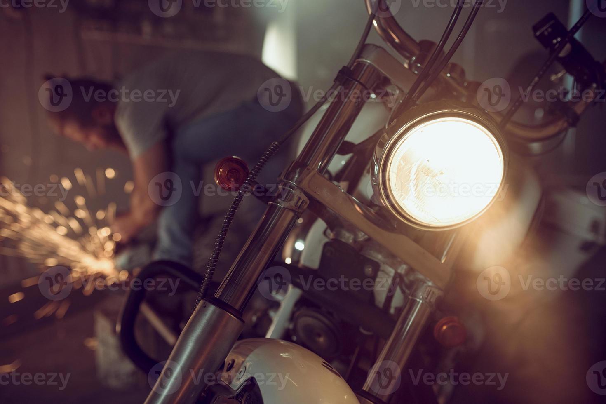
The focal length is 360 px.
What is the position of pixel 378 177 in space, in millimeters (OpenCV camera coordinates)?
(137, -44, 656)

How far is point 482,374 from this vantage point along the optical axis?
51.6 inches

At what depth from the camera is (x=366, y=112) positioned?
103cm

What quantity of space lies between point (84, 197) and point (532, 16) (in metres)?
3.96

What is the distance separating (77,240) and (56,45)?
71.5 inches

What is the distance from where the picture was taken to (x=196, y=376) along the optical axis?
0.64m

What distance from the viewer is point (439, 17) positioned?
7.47 feet

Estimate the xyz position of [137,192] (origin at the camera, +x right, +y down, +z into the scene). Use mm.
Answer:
(-989, -58, 2158)

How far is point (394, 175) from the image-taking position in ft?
2.15

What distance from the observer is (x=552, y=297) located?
1325mm

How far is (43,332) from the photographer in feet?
8.86

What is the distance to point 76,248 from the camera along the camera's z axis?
11.3ft

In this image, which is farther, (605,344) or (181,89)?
(181,89)

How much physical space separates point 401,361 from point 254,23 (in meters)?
3.30

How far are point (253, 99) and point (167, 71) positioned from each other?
533 mm

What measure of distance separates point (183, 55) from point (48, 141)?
6.54ft

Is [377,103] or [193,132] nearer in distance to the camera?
[377,103]

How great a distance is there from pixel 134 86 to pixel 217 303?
188 cm

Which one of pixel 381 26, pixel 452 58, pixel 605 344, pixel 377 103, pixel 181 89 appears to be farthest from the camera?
pixel 452 58

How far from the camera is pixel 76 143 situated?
3334 millimetres

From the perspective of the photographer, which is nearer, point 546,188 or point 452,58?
point 546,188

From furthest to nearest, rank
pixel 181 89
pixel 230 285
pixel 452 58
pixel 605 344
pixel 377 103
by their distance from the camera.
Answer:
pixel 452 58
pixel 181 89
pixel 605 344
pixel 377 103
pixel 230 285

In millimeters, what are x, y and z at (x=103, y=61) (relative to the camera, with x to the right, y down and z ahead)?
(-1834, -1289, 3324)
